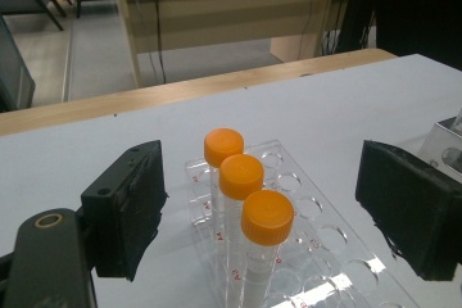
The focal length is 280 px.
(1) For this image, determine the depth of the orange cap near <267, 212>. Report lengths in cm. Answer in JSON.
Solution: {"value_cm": 11.0}
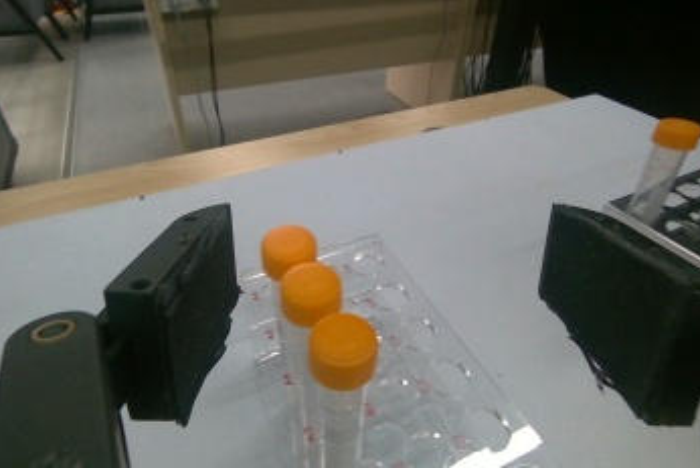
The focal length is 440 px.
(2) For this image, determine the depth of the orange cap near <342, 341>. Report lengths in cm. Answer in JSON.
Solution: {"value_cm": 12.8}
